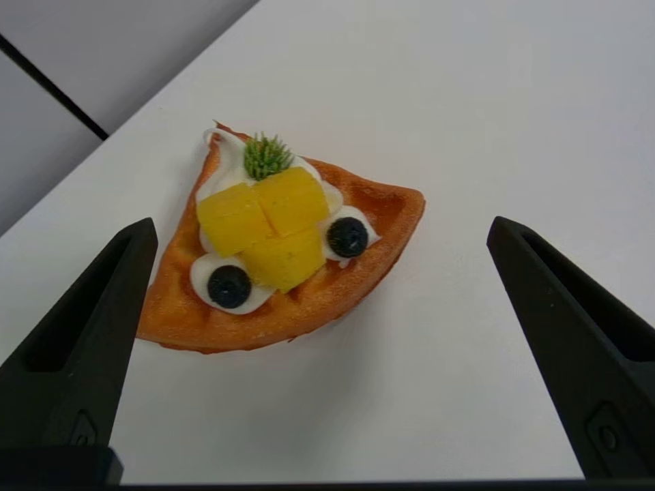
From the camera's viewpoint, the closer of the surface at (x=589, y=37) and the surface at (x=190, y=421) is the surface at (x=190, y=421).
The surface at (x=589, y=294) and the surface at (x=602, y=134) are 13.8 centimetres apart.
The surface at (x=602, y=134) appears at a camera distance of 19.9 centimetres.
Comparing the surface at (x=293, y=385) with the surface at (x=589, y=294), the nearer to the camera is the surface at (x=589, y=294).
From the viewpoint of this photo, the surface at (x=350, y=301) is 15.1 centimetres away.
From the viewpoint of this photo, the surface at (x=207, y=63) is 20.5 centimetres away.
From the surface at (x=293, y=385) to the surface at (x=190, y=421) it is 4.4 centimetres.
